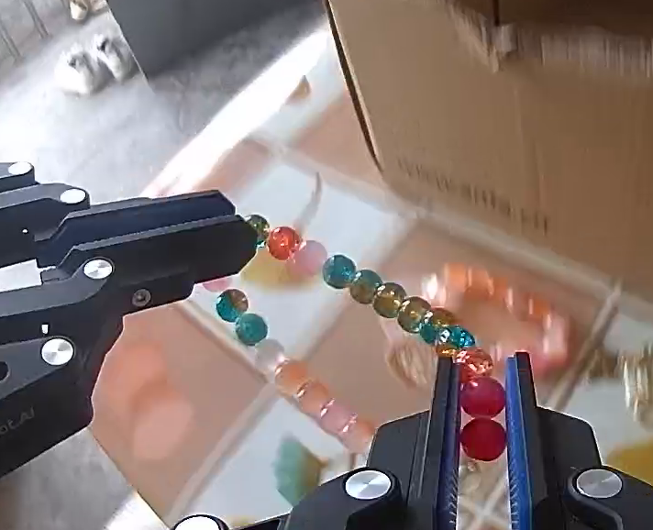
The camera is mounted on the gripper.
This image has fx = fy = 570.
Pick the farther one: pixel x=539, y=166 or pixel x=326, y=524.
pixel x=539, y=166
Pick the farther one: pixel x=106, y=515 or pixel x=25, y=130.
pixel x=25, y=130
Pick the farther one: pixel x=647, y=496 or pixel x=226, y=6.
pixel x=226, y=6
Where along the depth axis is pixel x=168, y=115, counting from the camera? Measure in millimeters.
1365
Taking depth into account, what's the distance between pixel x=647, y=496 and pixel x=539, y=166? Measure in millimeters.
149
